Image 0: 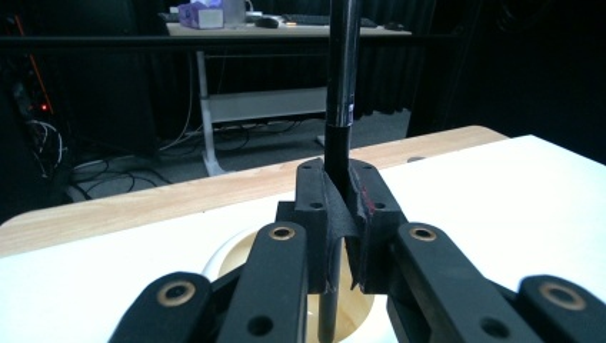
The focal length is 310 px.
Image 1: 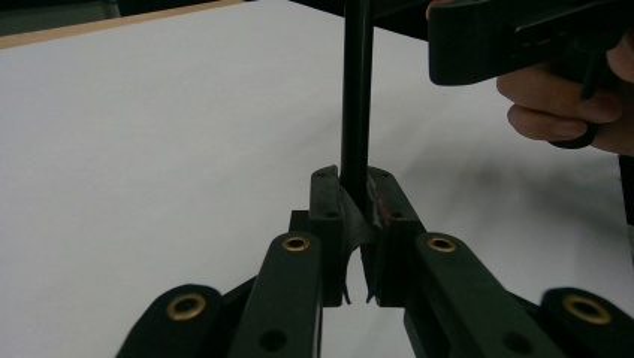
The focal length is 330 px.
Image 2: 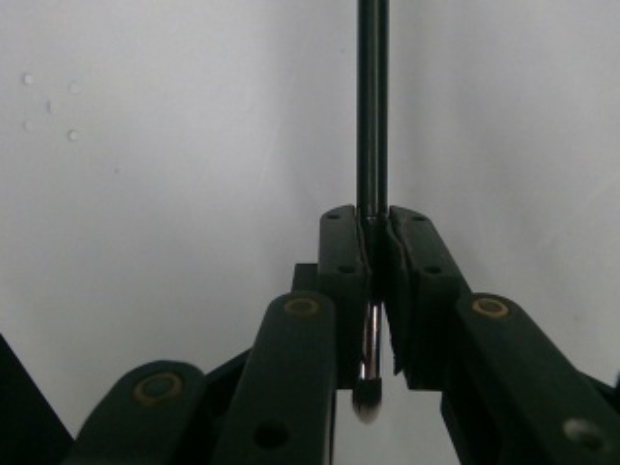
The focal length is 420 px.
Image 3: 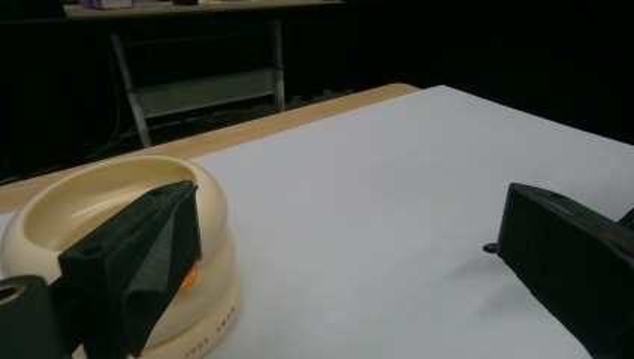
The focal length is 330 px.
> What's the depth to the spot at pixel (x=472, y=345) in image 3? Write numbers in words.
two hundred six millimetres
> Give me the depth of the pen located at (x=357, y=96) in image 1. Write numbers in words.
seventy-six millimetres
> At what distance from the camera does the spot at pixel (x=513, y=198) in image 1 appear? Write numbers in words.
two hundred fifteen millimetres
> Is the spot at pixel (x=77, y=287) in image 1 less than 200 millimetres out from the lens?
yes
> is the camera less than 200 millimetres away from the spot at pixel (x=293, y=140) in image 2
yes
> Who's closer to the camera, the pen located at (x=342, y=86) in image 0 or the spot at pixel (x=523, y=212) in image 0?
the pen located at (x=342, y=86) in image 0
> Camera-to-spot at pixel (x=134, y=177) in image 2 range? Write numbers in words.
one hundred forty-one millimetres
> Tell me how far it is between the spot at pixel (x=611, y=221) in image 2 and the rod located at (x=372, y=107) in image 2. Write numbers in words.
one hundred six millimetres
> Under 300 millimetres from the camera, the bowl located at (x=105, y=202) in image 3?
yes
